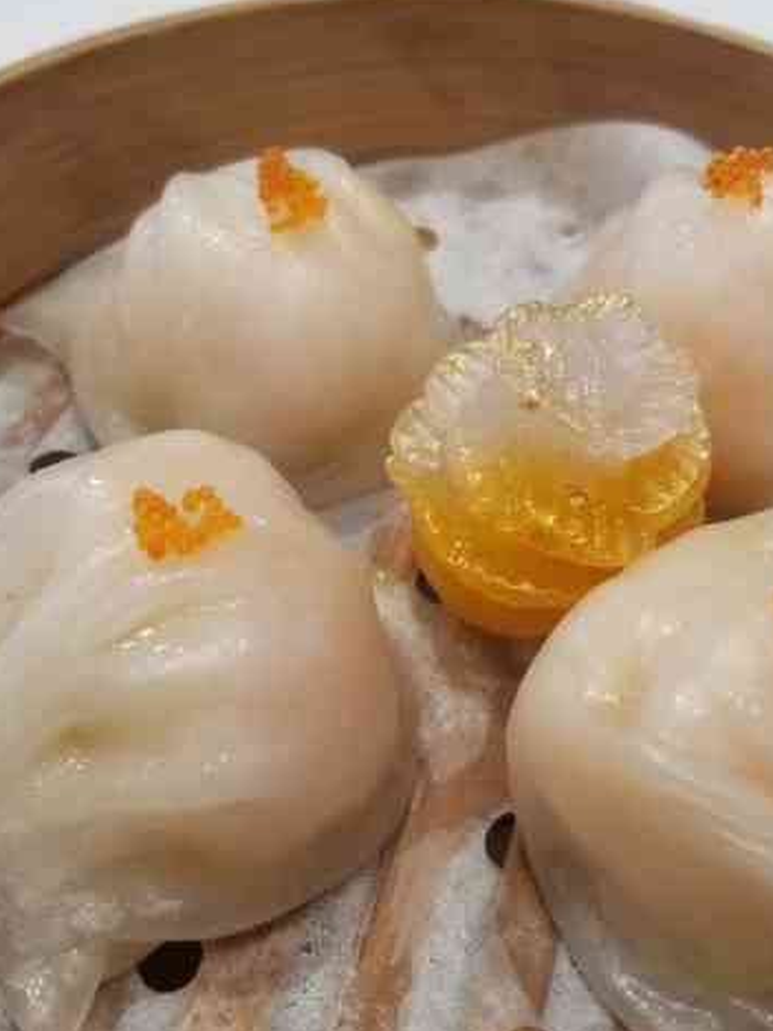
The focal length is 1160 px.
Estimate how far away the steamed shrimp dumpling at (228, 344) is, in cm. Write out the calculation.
Endpoints: (98, 443), (396, 206)
True size ≈ 4.8 cm
Apparent size = √((396 − 98)² + (443 − 206)²) = 381 px
Distance from the camera = focal length × true size / apparent size = 1160 × 4.8 / 381 = 14.6 cm
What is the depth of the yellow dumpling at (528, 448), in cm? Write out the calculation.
Endpoints: (416, 564), (692, 367)
True size ≈ 4.0 cm
Apparent size = √((692 − 416)² + (564 − 367)²) = 339 px
Distance from the camera = focal length × true size / apparent size = 1160 × 4.0 / 339 = 13.7 cm
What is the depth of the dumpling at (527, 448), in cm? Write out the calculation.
Endpoints: (415, 560), (689, 363)
True size ≈ 4.0 cm
Apparent size = √((689 − 415)² + (560 − 363)²) = 337 px
Distance from the camera = focal length × true size / apparent size = 1160 × 4.0 / 337 = 13.8 cm
